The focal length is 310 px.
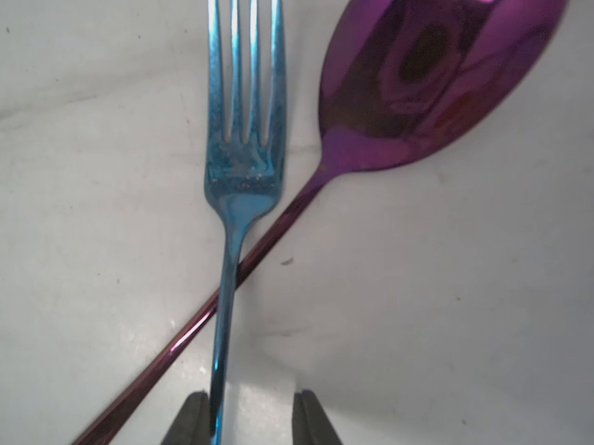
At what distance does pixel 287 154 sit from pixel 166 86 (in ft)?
0.144

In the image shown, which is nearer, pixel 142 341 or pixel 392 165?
pixel 392 165

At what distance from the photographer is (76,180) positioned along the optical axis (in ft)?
0.334

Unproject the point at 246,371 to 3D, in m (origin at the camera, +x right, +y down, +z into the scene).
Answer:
(-0.017, 0.047, 0.103)

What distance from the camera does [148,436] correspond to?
109mm

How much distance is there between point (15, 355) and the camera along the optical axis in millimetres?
112

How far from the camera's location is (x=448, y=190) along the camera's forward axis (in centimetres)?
9.2

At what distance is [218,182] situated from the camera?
87 mm

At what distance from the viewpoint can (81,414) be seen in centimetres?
11.1

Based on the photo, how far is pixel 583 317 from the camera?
93 millimetres

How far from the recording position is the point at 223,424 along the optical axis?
105 millimetres

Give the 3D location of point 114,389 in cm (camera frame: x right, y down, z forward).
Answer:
(-6.8, 5.8, 10.8)

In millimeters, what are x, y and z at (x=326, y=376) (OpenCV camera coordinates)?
(9, 45, 100)

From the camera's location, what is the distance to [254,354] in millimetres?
102

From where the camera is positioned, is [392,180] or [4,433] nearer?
[392,180]

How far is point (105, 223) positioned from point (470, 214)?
114 millimetres

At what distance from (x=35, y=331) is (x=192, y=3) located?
0.125m

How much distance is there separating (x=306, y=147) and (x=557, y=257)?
0.071 meters

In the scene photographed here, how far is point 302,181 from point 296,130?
14 millimetres
